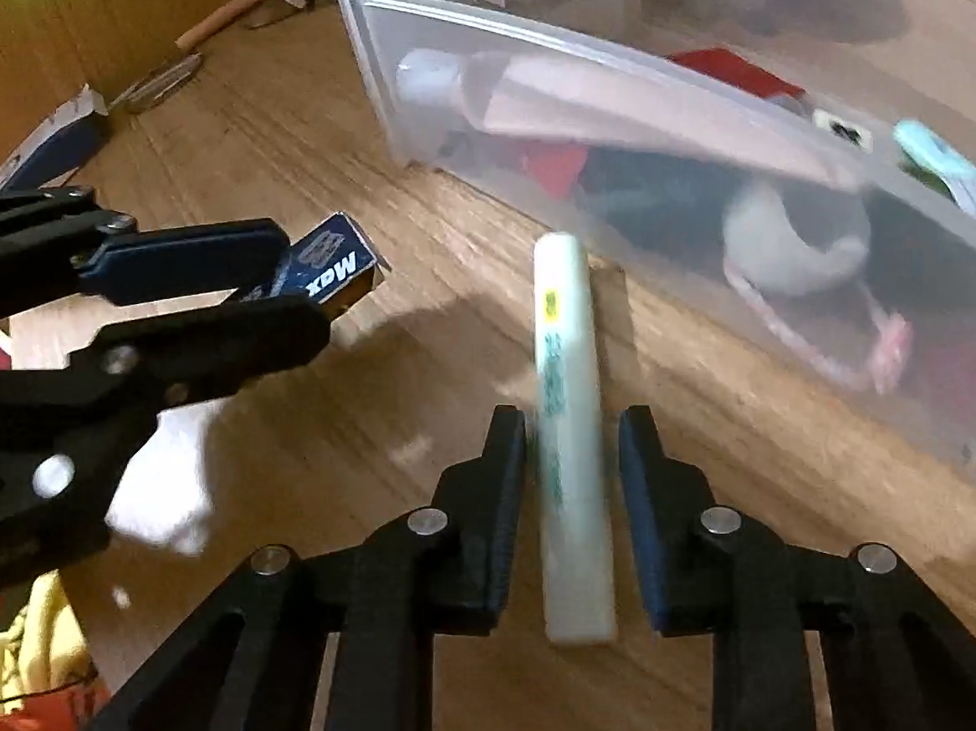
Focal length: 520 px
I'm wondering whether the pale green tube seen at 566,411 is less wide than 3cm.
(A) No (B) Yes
(B) Yes

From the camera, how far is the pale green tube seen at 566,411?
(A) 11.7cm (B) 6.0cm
(A) 11.7cm

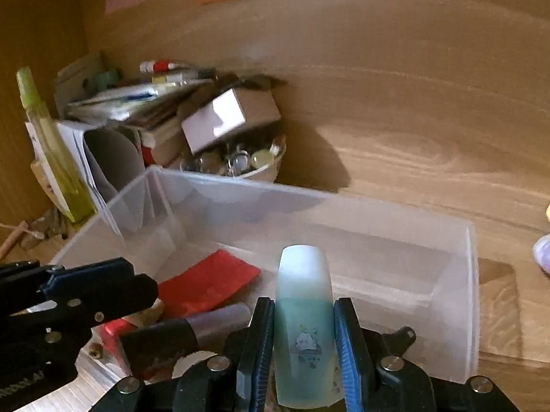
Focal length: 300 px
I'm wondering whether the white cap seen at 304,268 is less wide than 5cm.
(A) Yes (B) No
(A) Yes

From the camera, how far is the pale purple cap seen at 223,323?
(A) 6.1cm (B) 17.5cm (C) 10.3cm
(B) 17.5cm

